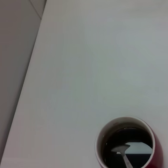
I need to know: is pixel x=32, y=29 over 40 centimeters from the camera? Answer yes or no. yes
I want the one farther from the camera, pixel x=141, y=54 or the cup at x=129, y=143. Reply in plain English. I think pixel x=141, y=54.
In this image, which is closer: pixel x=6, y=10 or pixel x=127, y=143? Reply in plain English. Pixel x=127, y=143 is closer.
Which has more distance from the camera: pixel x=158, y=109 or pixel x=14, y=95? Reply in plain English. Pixel x=14, y=95 is the more distant one.
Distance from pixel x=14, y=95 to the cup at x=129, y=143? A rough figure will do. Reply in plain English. I get 28 centimeters.
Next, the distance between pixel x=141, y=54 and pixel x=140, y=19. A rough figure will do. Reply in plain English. About 10 centimeters, straight-line.
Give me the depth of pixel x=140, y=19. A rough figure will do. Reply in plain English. The camera is 50 centimeters from pixel x=140, y=19.
